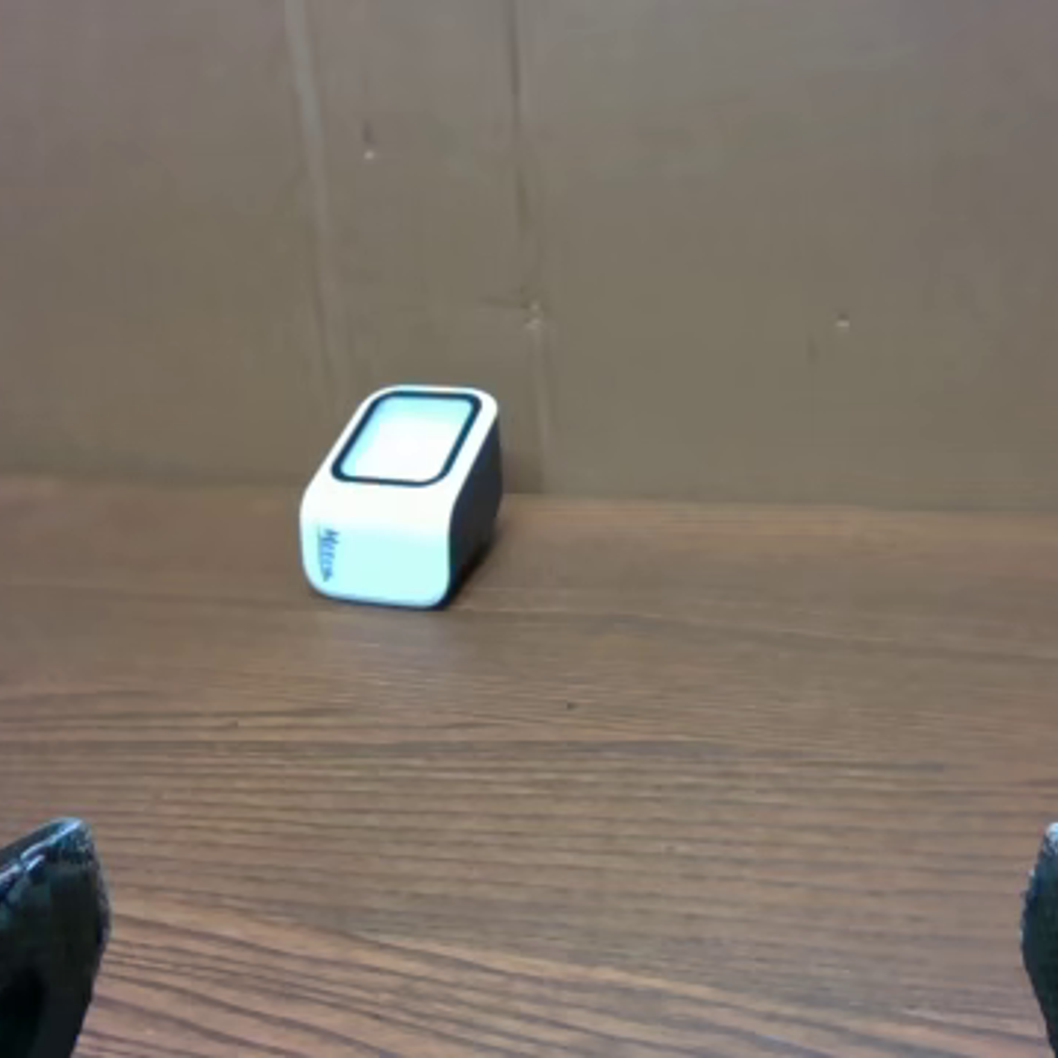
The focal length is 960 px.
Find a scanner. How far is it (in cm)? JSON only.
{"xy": [404, 492], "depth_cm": 51.6}
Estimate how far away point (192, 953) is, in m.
0.32
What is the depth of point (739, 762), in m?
0.39
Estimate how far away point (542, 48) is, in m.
0.55
